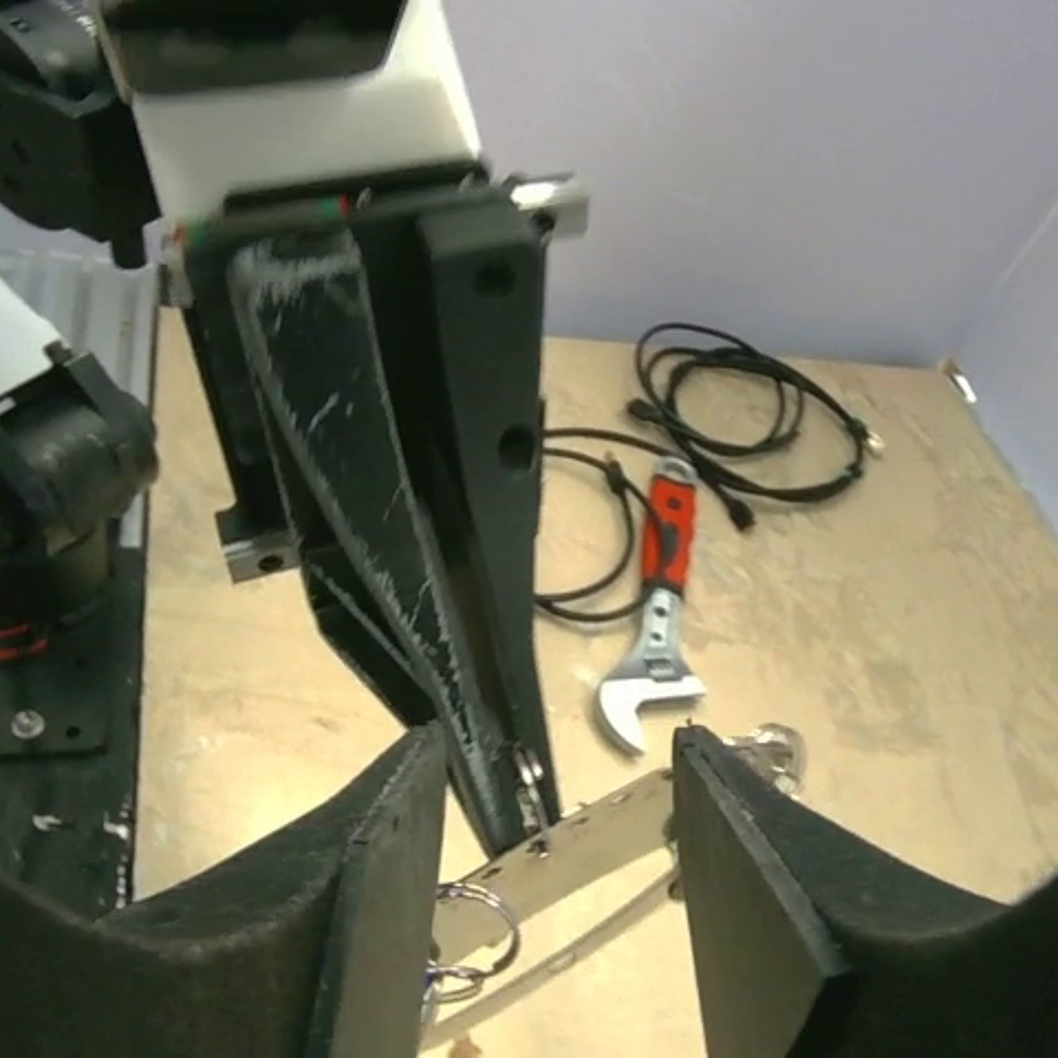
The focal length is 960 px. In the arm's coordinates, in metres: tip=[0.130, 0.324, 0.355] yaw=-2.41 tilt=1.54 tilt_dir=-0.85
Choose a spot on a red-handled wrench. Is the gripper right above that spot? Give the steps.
Red-handled wrench: at (649, 677)
Going straight down, the gripper lands at: (491, 842)
Error right in the image ≈ 0.146 m
Error up in the image ≈ 0.241 m
Image right, in the arm's axes = (cos(yaw), sin(yaw)) = (cos(-2.41), sin(-2.41)) = (-0.744, -0.668)
Image up, in the arm's axes = (-sin(yaw), cos(yaw)) = (0.668, -0.744)
Move = error right × image right + error up × image up = 0.146 × (-0.744, -0.668) + 0.241 × (0.668, -0.744) = (0.052, -0.277) m
Target = tip + move = (0.130, 0.324) + (0.052, -0.277) = (0.182, 0.047) m
Length of the move = √(0.052² + (-0.277)²) = 0.282 m
Lined up (within 0.02 m)? 0.282 ≥ 0.02, so no
